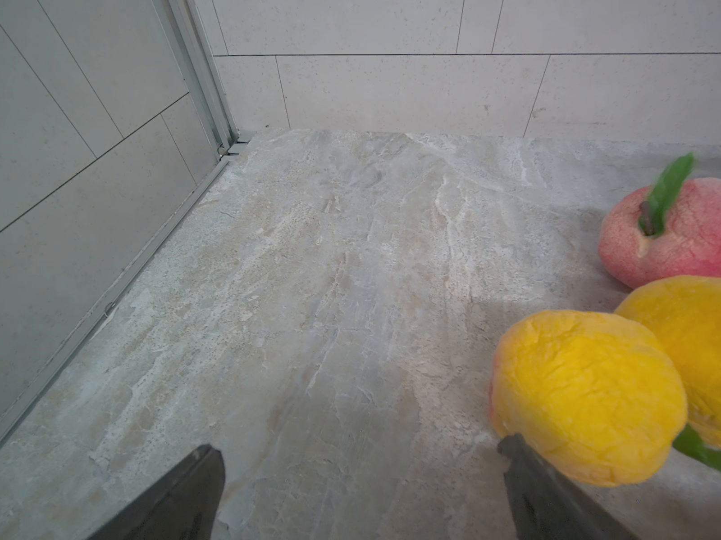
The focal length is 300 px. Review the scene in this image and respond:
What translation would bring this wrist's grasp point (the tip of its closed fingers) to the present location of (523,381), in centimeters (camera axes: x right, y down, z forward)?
(5.7, -1.5, 1.4)

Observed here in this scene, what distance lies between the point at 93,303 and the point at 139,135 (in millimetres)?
162

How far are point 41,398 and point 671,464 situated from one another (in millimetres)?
344

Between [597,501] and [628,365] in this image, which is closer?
[628,365]

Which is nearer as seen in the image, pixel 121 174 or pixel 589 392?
pixel 589 392

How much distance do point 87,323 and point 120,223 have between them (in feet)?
0.324

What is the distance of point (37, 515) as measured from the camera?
0.143 m

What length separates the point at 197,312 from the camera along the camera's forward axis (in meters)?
0.217

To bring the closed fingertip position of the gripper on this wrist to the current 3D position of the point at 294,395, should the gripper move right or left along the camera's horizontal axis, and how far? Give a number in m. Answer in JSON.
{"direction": "left", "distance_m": 0.040}

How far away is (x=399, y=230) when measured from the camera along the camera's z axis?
0.257 meters

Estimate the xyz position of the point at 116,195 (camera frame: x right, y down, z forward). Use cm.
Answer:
(-23.0, -6.6, 29.3)

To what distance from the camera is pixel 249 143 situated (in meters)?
0.384

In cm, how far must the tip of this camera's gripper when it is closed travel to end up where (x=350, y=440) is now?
7.0

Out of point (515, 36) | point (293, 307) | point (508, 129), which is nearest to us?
point (293, 307)

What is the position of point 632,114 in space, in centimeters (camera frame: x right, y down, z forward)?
(30.6, -16.3, 33.8)

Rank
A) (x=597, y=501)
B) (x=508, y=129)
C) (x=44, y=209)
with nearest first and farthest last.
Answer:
1. (x=597, y=501)
2. (x=44, y=209)
3. (x=508, y=129)

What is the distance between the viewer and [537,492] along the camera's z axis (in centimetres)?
7.0

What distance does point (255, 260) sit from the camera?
24.6 cm

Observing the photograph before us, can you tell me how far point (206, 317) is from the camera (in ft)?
0.700

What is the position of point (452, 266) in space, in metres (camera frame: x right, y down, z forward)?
(0.069, -0.002, 0.226)

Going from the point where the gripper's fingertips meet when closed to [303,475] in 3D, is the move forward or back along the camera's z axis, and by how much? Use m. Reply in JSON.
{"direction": "forward", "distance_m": 0.054}

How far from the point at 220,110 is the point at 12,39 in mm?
202

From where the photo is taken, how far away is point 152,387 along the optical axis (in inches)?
7.20

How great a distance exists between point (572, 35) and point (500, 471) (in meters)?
0.392

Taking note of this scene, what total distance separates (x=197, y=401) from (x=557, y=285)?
0.242 meters

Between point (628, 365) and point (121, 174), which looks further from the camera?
point (121, 174)

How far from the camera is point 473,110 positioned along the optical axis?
36.2 centimetres
